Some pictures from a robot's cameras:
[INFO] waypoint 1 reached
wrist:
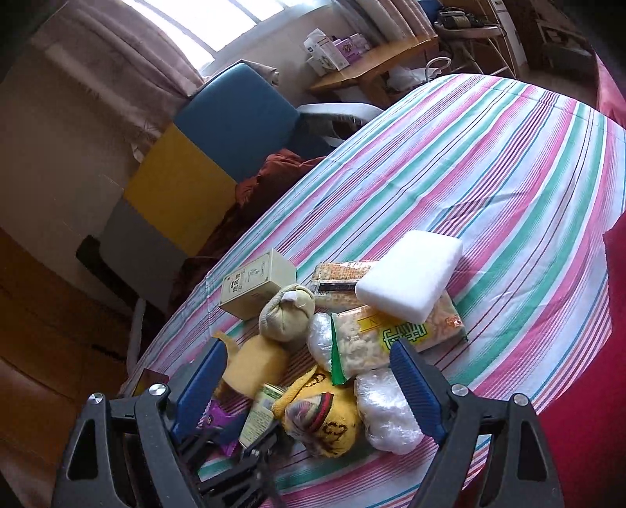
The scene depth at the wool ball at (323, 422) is 6 inches.
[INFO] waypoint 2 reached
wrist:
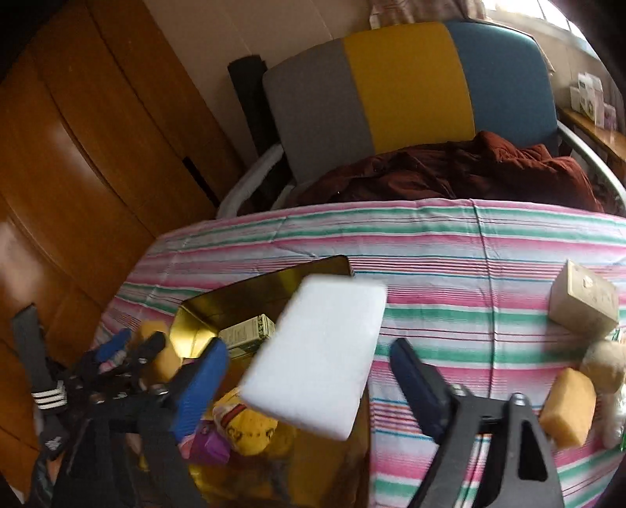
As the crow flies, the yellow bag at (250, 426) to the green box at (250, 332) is 5 inches.
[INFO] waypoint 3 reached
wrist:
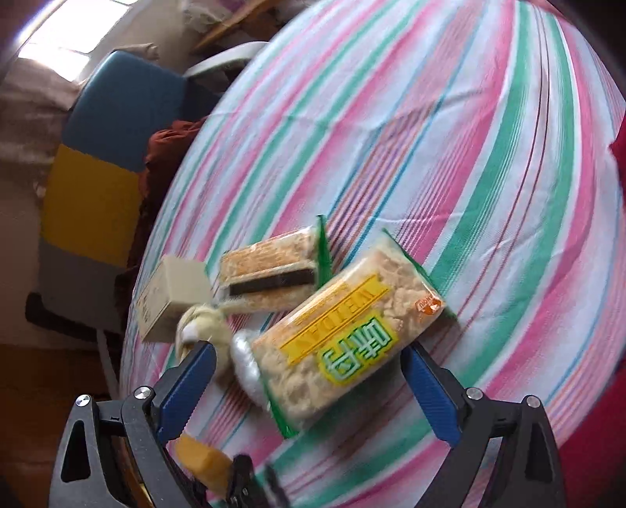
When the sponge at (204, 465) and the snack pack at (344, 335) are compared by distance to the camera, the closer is the snack pack.
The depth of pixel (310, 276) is 6 inches.
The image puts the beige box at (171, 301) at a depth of 7 inches.
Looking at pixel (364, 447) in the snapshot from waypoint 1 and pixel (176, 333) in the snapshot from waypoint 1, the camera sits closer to pixel (364, 447) in the snapshot from waypoint 1.
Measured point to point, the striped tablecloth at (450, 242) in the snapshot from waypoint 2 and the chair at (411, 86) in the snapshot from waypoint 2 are 25 inches apart.
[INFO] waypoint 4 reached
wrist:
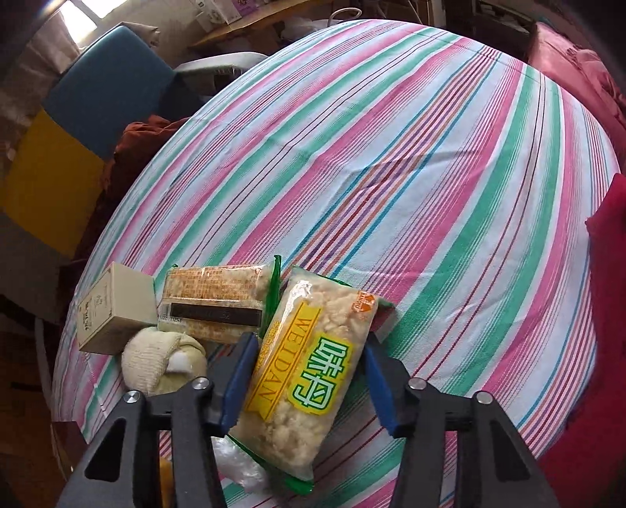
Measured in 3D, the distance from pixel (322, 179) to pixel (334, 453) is 7 inches.
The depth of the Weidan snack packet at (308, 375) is 4 inches.
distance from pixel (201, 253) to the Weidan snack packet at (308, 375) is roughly 5 inches
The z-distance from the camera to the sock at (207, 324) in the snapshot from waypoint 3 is 6 inches.
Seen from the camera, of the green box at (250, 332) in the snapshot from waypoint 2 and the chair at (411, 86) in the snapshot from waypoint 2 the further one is the chair.
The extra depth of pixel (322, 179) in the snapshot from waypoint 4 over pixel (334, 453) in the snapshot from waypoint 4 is 2 inches.
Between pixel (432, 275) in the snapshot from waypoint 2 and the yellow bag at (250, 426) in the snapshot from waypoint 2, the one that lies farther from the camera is pixel (432, 275) in the snapshot from waypoint 2.
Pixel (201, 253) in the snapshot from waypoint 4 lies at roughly 7 inches from the camera.
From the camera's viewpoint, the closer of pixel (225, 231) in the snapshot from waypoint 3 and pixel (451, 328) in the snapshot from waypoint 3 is pixel (451, 328) in the snapshot from waypoint 3.
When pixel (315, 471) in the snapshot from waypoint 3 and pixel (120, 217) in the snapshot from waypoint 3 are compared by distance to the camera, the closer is pixel (315, 471) in the snapshot from waypoint 3.
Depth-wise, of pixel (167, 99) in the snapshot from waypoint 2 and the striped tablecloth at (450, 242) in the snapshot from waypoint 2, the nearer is the striped tablecloth at (450, 242) in the snapshot from waypoint 2.
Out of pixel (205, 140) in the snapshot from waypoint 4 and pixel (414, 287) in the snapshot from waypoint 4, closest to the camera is pixel (414, 287) in the snapshot from waypoint 4.
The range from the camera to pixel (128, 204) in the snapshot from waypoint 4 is 10 inches.
